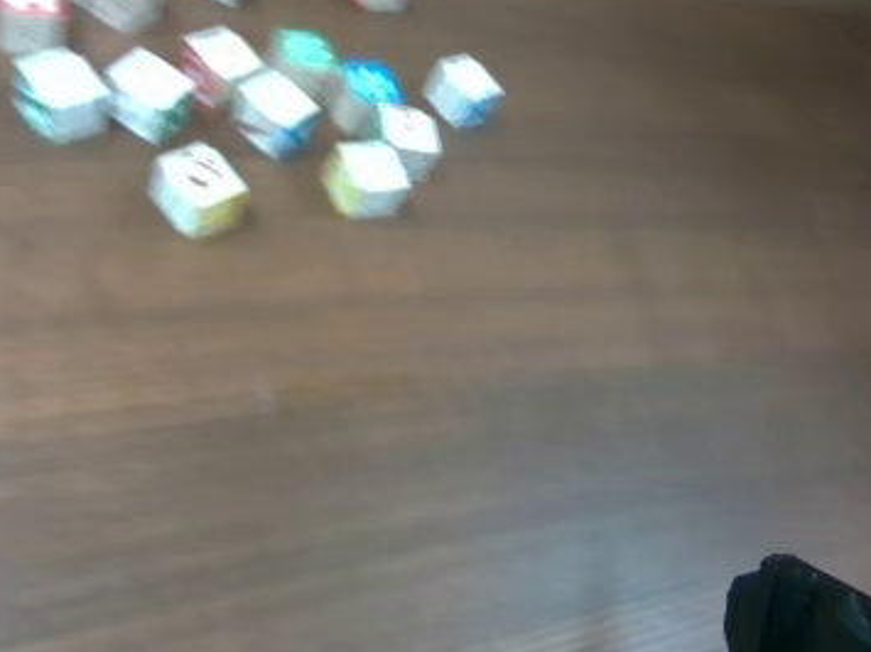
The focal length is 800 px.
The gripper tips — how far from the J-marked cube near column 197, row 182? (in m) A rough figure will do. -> 0.32 m
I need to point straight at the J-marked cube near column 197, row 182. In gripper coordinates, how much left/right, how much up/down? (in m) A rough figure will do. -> 0.08 m to the left / 0.04 m down
